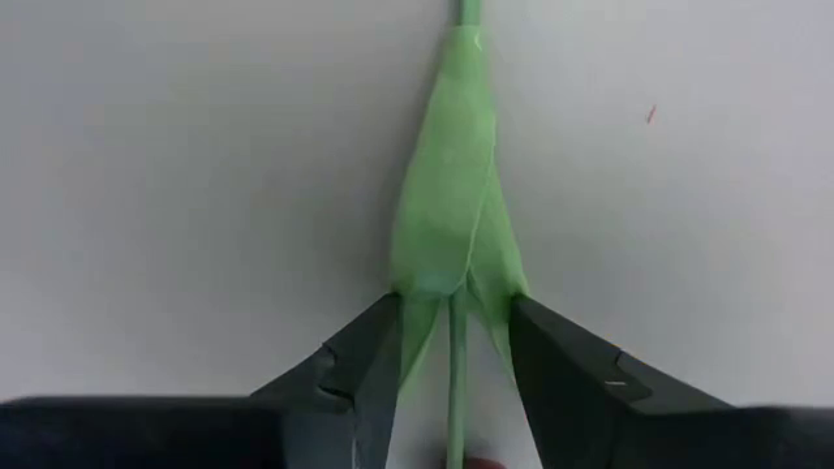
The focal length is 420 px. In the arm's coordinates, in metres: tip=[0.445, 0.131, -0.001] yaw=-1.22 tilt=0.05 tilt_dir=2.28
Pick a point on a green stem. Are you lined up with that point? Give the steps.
Green stem: at (456, 418)
Spot straight below the gripper: (459, 308)
Gap right in the picture ≈ 0.000 m
Gap up in the picture ≈ -0.032 m
Picture right, in the arm's axes = (cos(yaw), sin(yaw)) = (cos(-1.22), sin(-1.22)) = (0.344, -0.939)
Picture up, in the arm's axes = (-sin(yaw), cos(yaw)) = (0.939, 0.344)
Move = gap right × picture right + gap up × picture up = 0.000 × (0.344, -0.939) + (-0.032) × (0.939, 0.344) = (-0.030, -0.011) m
New position = tip + move = (0.445, 0.131) + (-0.030, -0.011) = (0.415, 0.120) m
Distance to move = √((-0.030)² + (-0.011)²) = 0.032 m
Lined up (within 0.02 m)? 0.032 ≥ 0.02, so no
